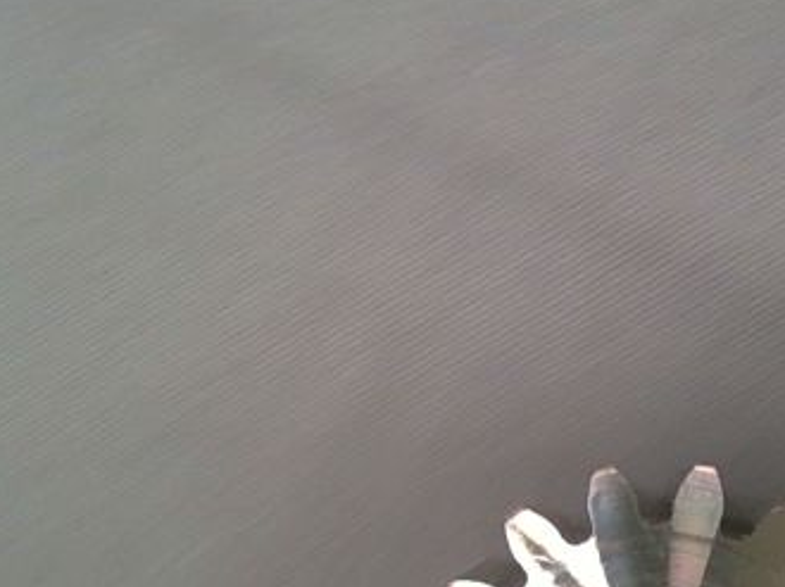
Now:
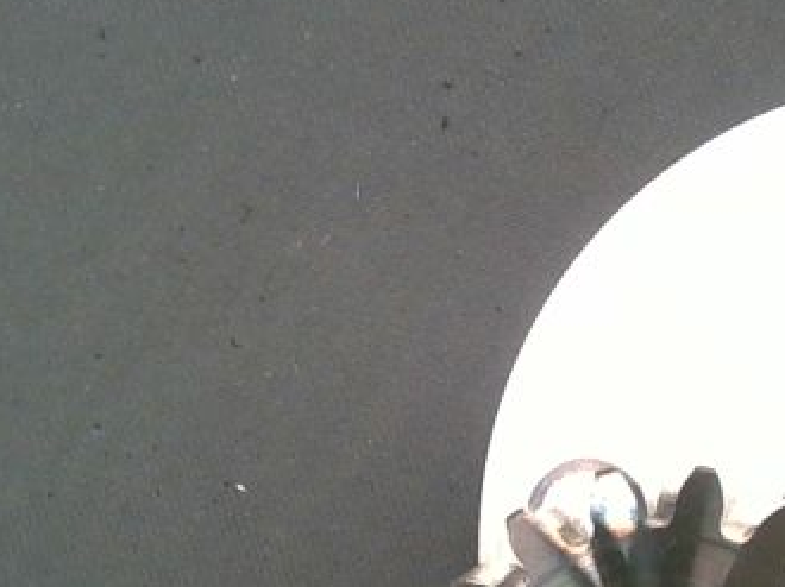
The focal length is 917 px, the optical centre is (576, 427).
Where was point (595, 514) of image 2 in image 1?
moved
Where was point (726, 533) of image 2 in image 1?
moved
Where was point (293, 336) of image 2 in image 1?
out of view
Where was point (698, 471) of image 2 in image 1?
moved
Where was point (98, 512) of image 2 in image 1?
out of view
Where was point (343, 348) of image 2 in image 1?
out of view
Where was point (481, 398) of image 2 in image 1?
out of view
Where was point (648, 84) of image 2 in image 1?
out of view
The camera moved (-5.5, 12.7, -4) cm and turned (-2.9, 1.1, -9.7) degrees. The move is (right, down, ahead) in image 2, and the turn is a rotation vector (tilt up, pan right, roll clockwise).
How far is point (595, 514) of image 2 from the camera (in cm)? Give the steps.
Same point in image 1: it moved, so can't triangulate
Depth ≈ 7.8 cm
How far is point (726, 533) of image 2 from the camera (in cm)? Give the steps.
Same point in image 1: it moved, so can't triangulate
Depth ≈ 7.8 cm
